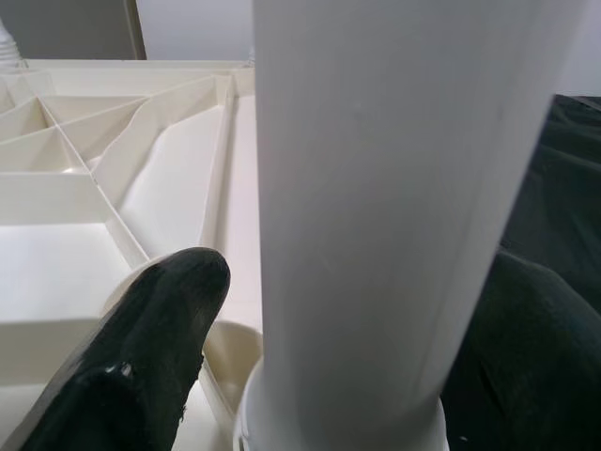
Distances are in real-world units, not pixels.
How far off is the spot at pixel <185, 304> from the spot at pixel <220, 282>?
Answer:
About 1.9 centimetres, straight-line.
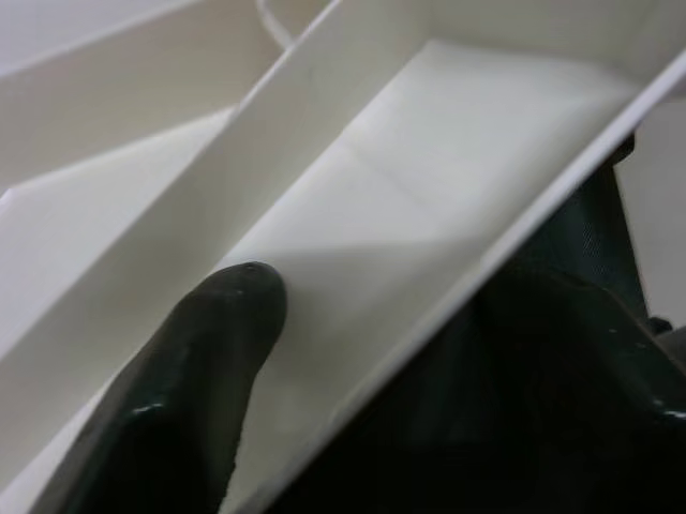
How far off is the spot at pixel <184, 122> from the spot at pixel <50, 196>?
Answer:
About 5.4 centimetres, straight-line.
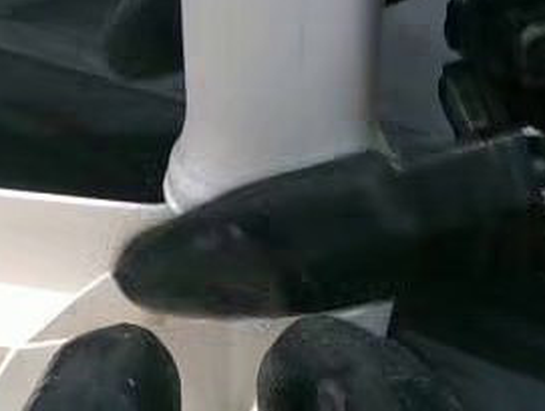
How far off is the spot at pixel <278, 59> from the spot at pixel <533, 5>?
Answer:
About 4.4 centimetres, straight-line.
